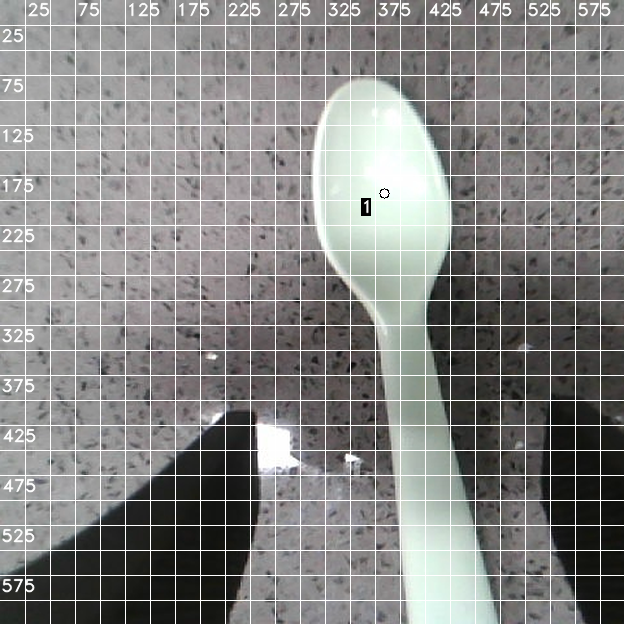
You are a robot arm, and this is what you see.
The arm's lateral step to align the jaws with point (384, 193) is 0.3 cm to the left.
